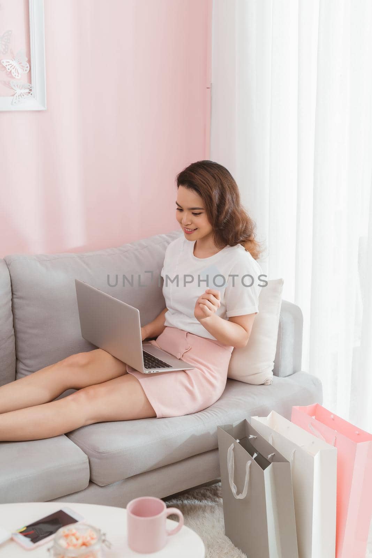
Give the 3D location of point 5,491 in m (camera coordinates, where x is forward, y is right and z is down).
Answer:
(1.42, -0.47, 0.55)

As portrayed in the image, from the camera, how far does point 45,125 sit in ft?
7.30

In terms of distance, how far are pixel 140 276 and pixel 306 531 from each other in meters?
1.09

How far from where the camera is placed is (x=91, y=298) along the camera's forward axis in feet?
5.98

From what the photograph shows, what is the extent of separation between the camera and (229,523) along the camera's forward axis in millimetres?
1657

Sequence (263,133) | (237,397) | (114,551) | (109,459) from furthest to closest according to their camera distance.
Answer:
1. (263,133)
2. (237,397)
3. (109,459)
4. (114,551)

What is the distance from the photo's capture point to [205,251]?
1999 mm

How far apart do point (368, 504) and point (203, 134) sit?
1838 millimetres

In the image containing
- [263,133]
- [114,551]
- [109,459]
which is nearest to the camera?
[114,551]

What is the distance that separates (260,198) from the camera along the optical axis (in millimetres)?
2398

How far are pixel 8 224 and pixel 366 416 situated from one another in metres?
1.56

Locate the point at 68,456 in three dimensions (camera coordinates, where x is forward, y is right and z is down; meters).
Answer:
(1.53, -0.33, 0.50)

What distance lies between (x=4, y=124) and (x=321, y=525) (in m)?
1.78

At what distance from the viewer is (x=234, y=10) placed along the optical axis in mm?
2398

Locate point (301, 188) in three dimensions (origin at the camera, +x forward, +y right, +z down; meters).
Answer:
(2.16, 0.45, -0.36)

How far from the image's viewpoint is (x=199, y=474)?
69.2 inches

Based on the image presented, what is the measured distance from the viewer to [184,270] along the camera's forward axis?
201 centimetres

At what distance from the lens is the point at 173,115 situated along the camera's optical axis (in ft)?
8.50

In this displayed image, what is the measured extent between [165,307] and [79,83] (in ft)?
3.27

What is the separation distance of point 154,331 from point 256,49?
4.15ft

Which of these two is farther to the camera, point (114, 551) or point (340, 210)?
point (340, 210)

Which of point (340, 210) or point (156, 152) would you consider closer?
point (340, 210)
